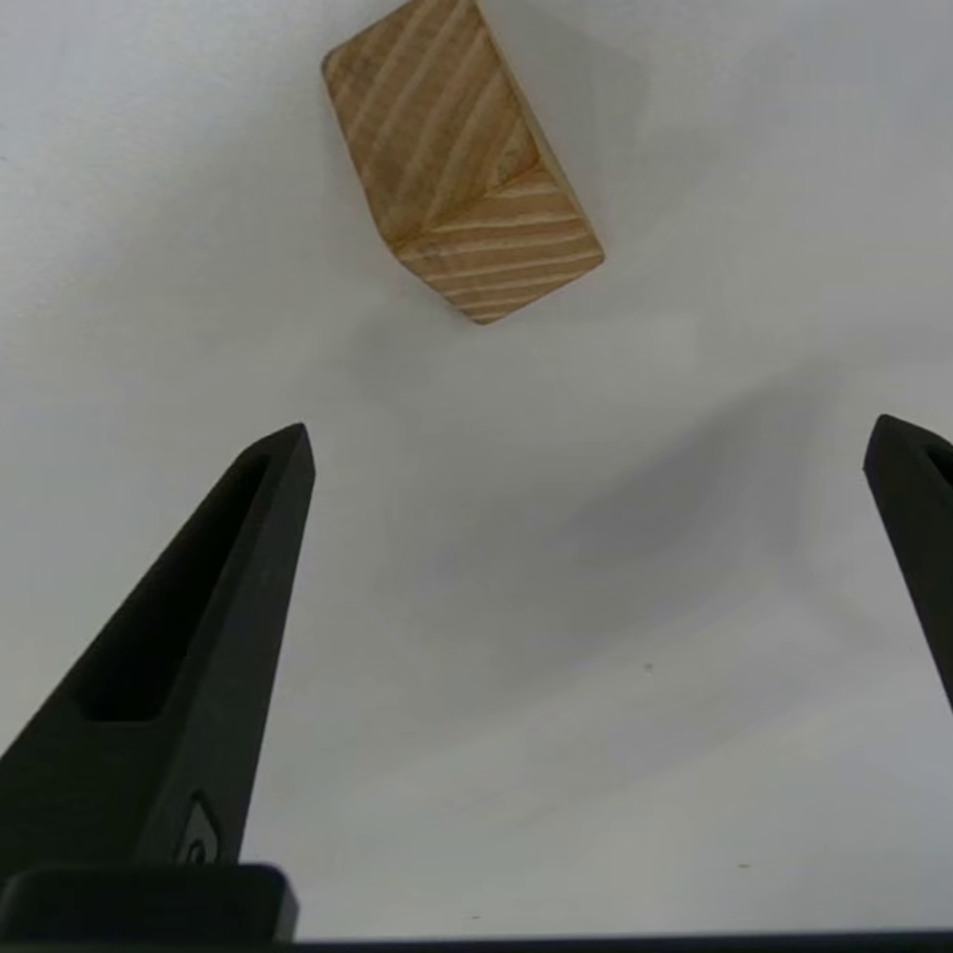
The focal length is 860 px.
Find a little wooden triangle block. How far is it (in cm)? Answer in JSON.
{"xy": [458, 160], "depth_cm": 11.5}
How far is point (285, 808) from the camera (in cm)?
22.0
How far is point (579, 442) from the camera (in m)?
0.16
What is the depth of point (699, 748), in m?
0.21
